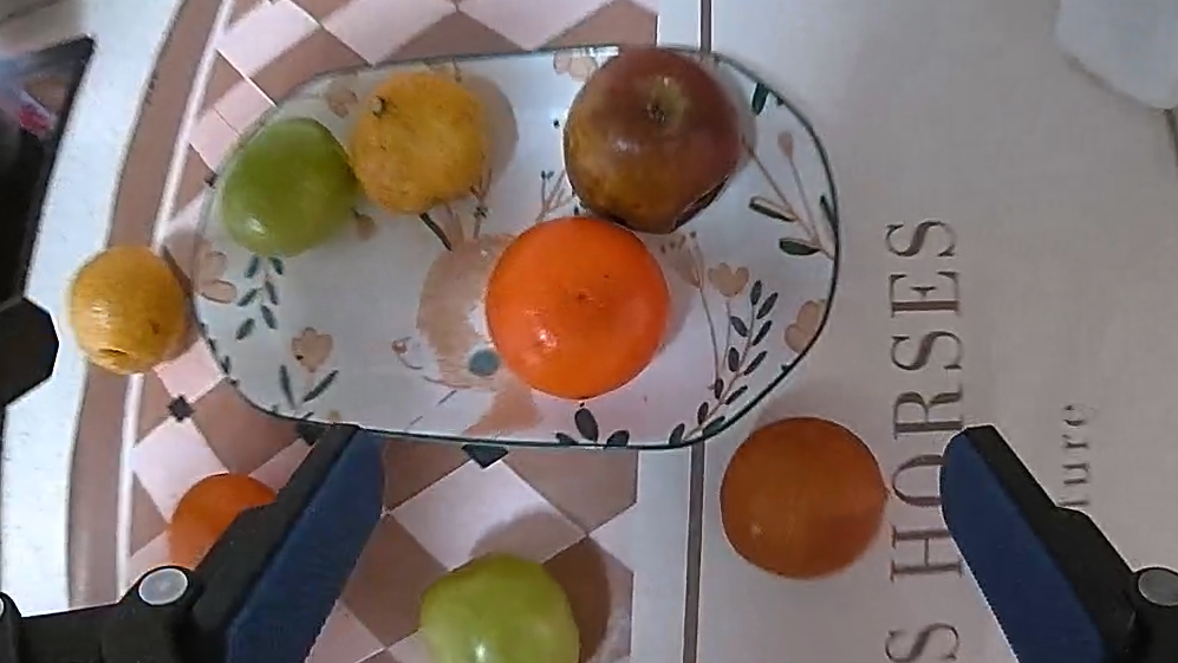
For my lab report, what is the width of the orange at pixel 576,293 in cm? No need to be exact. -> ~6 centimetres.
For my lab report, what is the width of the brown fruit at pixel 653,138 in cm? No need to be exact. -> ~6 centimetres.
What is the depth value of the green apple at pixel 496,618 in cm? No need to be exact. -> ~21 centimetres.
